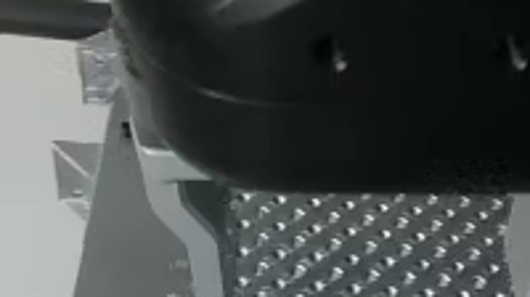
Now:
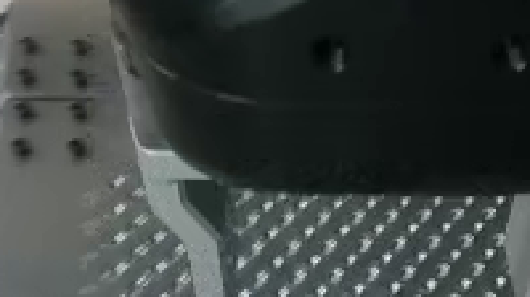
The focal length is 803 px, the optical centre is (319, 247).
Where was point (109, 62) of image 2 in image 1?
hidden
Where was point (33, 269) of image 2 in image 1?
[129, 241]
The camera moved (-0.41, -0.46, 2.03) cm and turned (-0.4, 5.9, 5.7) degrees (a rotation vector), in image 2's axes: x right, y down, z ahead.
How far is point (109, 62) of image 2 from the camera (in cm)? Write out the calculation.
Same point in image 1: hidden, so can't triangulate
Estimated depth ~ 50.2 cm
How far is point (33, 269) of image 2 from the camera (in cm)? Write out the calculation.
Same point in image 1: (129, 241)
Lens distortion: small
Corrected for the turn = (129, 241) rotated by (0.4, -5.9, -5.7) degrees = (39, 259)
Shift in y = 259 - 269 = -10 px
Pixels from centre = 259 - 247 = 12 px
Depth = (focal length * move down - pixels from centre * move ahead) / shift = (803 * (-0.46) - 12 * 2.03) / (-10) = (-369.38 - 24.36) / (-10) = -393.74 / (-10) = 39.4 cm
